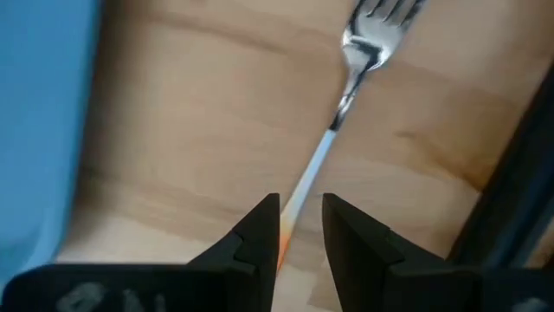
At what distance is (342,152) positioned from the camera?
5.58 inches

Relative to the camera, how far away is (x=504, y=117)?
13.8 centimetres

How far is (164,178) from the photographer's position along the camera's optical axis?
5.68 inches

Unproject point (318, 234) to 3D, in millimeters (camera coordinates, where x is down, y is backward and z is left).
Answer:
(42, -154, -24)

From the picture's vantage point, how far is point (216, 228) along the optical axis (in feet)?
0.499

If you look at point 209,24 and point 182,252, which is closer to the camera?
point 209,24

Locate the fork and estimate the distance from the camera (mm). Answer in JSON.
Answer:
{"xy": [351, 82], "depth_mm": 133}

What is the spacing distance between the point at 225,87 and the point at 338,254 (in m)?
0.089

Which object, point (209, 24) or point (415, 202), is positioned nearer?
point (209, 24)

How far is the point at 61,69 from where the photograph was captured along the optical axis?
0.128m

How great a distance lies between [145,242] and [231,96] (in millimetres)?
93

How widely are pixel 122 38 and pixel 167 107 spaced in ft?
0.117

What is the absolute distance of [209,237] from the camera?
0.503 ft

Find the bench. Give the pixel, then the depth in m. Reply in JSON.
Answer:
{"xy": [209, 130], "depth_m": 0.138}

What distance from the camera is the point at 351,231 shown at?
0.076 metres

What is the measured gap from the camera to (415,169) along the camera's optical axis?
0.474 feet

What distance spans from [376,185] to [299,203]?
41 millimetres

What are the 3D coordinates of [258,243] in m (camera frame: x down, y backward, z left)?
(0.020, -0.066, 0.004)
